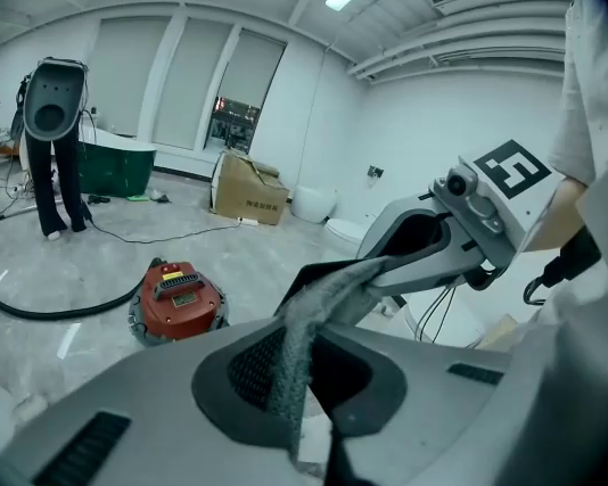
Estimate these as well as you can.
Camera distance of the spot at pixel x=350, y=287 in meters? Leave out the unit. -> 0.12
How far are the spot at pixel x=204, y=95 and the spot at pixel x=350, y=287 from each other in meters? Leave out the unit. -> 3.25
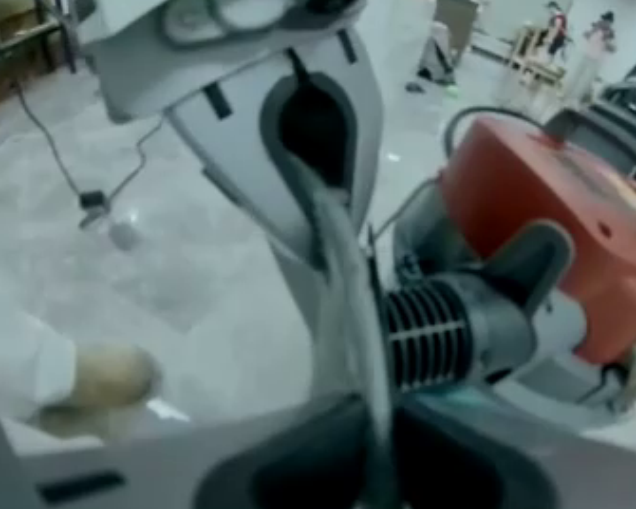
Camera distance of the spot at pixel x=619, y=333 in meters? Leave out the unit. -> 0.10
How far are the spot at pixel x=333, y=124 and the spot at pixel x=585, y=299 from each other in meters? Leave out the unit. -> 0.16
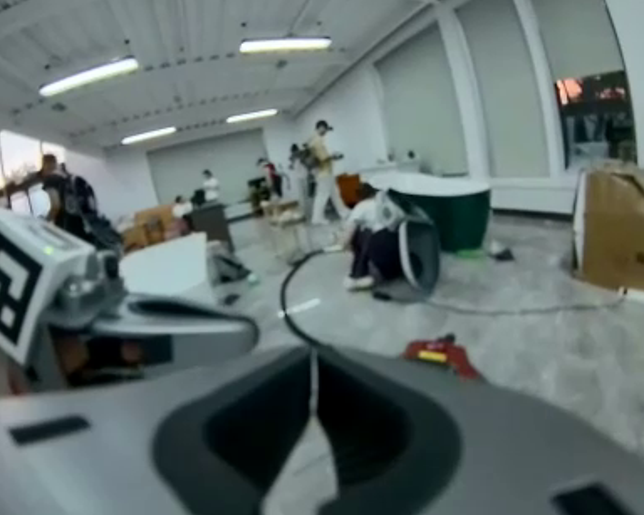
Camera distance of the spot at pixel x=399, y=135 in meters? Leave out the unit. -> 3.76
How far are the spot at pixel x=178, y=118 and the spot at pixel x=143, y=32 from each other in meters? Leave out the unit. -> 3.11
